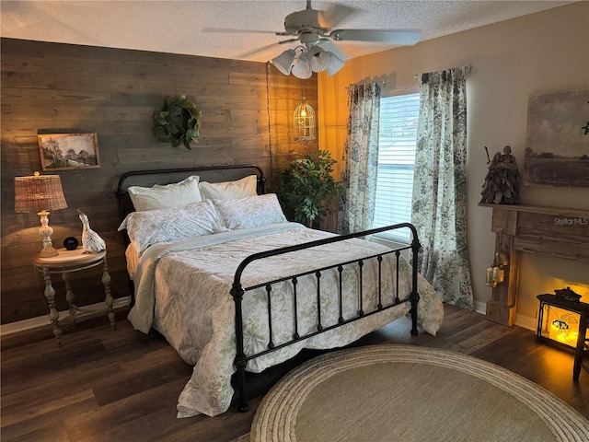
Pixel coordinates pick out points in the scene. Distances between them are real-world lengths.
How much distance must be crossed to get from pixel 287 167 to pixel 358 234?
2.31 metres

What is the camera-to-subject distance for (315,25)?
2.44m

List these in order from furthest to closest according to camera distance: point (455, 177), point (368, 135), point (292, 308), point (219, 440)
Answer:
point (368, 135) > point (455, 177) > point (292, 308) > point (219, 440)

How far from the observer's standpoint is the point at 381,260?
312 centimetres

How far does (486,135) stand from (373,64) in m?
1.55

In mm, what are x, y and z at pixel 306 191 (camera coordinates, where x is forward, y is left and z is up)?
(4648, -125, 315)

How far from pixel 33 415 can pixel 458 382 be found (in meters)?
2.59

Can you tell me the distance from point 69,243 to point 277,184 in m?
2.30

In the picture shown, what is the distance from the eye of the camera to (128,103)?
13.1 ft

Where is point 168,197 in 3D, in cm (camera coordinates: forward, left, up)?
(399, 117, 22)

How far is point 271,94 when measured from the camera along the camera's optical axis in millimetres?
4891

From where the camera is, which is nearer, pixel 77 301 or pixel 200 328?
pixel 200 328

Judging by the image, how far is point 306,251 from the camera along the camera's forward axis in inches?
133

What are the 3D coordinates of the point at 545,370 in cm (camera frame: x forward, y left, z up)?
(284, -167, -99)

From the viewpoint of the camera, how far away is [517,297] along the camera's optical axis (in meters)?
3.55

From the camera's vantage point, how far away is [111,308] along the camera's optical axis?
11.9 feet

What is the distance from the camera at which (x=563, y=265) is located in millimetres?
3229

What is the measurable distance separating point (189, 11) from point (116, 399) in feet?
8.43

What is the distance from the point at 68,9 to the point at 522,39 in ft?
10.7

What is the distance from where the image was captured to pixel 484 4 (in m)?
2.97

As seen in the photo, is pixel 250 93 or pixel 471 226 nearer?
pixel 471 226

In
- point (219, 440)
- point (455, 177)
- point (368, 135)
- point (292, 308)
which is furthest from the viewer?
point (368, 135)
